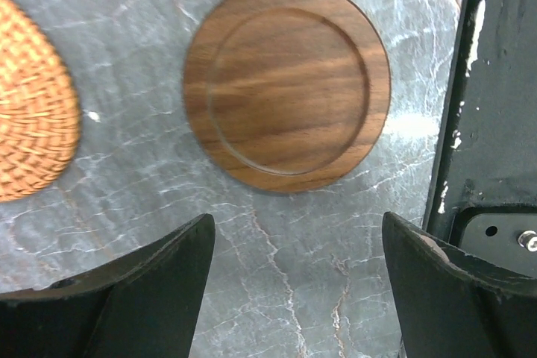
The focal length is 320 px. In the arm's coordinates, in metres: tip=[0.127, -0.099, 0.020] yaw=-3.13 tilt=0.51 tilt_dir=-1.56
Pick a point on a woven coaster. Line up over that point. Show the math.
Woven coaster: pixel (29, 101)
Where the gripper would land: (297, 204)
Offset right in the picture ≈ -0.112 m
Offset up in the picture ≈ 0.054 m
Picture right, in the arm's axes = (cos(yaw), sin(yaw)) = (cos(-3.13), sin(-3.13)) = (-1.000, -0.012)
Picture up, in the arm's axes = (-sin(yaw), cos(yaw)) = (0.012, -1.000)
Move = offset right × picture right + offset up × picture up = -0.112 × (-1.000, -0.012) + 0.054 × (0.012, -1.000) = (0.113, -0.053) m
Goal = tip + move = (0.127, -0.099) + (0.113, -0.053) = (0.240, -0.152) m
Distance to move = √(0.113² + (-0.053)²) = 0.125 m
Already lined up (within 0.02 m)? 0.125 ≥ 0.02, so no
